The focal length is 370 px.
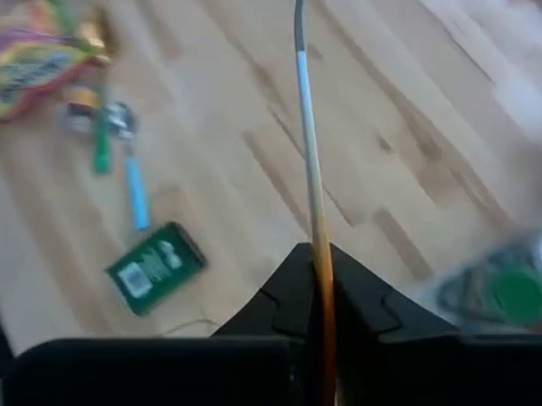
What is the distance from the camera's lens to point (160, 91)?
0.438m

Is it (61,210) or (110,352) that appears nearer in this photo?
(110,352)

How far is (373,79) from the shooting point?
0.419m

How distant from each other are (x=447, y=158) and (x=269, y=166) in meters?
0.195

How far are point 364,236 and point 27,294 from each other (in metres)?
0.361

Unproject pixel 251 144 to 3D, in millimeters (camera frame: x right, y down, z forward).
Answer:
(-21, -65, 414)

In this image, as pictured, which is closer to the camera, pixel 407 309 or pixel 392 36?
pixel 407 309

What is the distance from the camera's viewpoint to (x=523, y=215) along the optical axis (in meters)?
0.370

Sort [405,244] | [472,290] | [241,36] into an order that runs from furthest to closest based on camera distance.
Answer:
[241,36] > [405,244] > [472,290]

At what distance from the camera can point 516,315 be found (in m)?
0.248

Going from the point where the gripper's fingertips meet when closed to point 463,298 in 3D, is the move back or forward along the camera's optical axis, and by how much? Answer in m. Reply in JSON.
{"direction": "forward", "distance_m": 0.184}

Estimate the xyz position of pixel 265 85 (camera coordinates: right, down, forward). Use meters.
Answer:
(-0.005, -0.138, 0.429)

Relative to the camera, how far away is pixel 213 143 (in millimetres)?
418

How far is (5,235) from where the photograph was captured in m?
0.415

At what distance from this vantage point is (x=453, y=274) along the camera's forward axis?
1.065 ft

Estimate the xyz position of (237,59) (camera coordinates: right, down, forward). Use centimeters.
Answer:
(-3.9, -17.2, 44.0)

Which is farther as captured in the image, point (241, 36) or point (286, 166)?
point (241, 36)

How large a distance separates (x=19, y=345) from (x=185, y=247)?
8.04 inches

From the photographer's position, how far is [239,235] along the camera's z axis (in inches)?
15.46

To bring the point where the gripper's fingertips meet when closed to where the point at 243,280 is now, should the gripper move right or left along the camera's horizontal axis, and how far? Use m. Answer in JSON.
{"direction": "left", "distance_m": 0.044}

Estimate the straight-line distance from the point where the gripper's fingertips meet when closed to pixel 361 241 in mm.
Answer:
283

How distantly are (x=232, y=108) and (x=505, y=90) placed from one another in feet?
1.024

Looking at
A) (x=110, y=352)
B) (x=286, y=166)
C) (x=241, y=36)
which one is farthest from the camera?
(x=241, y=36)

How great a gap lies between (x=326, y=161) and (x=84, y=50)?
1.011 feet

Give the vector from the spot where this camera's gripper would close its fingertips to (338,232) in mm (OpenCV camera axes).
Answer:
(55, 13, 275)

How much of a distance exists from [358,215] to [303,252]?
0.979ft

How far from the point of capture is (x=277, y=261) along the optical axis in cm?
38.3
